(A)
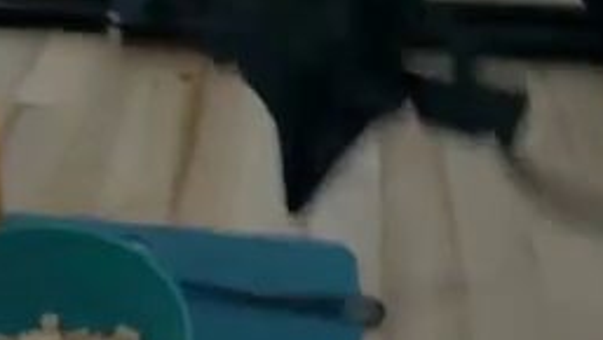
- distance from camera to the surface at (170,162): 548 mm
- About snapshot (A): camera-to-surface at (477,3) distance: 759 mm
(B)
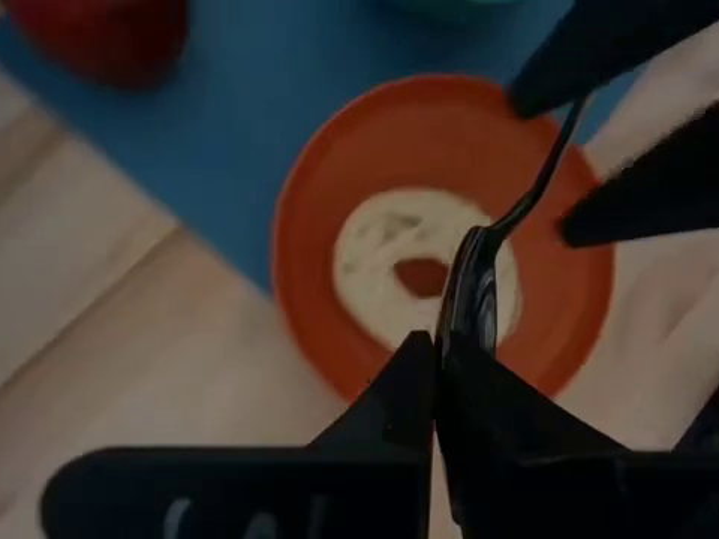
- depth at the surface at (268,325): 276 mm
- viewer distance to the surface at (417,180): 279 mm
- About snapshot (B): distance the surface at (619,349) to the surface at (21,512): 359 mm
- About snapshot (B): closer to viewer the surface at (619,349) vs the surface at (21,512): The surface at (21,512)
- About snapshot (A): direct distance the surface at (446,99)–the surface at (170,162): 251 mm
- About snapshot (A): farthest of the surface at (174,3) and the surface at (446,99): The surface at (174,3)
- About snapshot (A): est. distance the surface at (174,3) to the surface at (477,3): 277 mm
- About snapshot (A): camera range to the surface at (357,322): 440 mm
